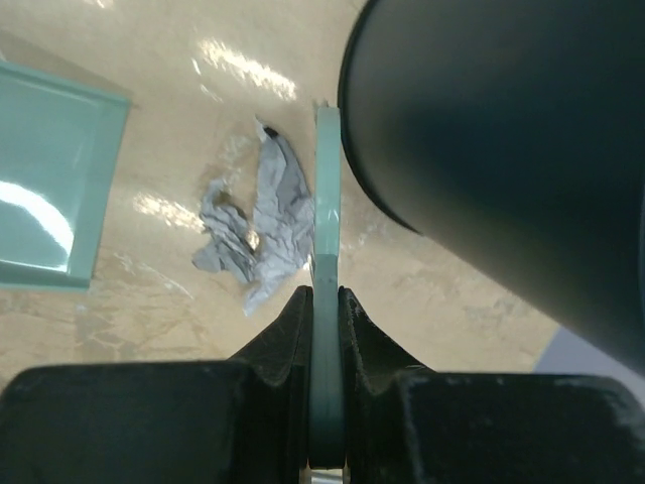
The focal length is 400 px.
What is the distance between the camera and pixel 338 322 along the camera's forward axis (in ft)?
0.372

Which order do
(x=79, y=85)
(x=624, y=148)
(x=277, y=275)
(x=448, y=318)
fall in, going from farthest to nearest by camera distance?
(x=448, y=318)
(x=277, y=275)
(x=79, y=85)
(x=624, y=148)

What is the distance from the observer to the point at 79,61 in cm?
25.2

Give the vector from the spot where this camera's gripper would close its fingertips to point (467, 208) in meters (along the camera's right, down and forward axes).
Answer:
(0.063, -0.036, 0.028)

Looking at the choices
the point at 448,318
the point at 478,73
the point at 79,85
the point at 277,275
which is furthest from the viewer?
the point at 448,318

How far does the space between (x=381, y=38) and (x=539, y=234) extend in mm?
163

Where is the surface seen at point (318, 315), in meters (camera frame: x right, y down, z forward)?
(-0.003, 0.019, 0.115)

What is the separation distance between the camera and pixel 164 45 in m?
0.260

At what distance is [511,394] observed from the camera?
0.108ft

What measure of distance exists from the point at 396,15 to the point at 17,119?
0.248 metres

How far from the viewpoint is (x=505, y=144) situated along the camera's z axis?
0.454 feet

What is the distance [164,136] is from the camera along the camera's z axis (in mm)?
279

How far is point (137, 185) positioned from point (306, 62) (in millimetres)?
151

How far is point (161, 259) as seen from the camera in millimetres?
308

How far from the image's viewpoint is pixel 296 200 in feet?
1.034

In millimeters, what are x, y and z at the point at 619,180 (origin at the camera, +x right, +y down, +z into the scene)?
(74, -17, 100)

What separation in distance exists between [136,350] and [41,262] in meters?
0.099

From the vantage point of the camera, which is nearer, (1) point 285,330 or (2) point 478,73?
(1) point 285,330

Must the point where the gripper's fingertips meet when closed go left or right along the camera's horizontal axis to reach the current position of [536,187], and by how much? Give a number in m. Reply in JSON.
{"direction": "right", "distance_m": 0.070}

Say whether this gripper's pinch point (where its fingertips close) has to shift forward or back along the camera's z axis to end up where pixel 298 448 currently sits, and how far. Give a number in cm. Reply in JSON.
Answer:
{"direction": "back", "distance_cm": 7.1}

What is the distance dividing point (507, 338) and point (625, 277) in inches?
13.31

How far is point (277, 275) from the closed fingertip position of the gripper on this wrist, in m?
0.190

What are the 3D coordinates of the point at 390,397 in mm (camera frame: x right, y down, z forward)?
(6, 15, 40)

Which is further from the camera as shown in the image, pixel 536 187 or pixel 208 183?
pixel 208 183

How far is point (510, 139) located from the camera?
0.136 meters

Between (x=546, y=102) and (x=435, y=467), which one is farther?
(x=546, y=102)

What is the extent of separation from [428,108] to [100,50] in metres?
0.216
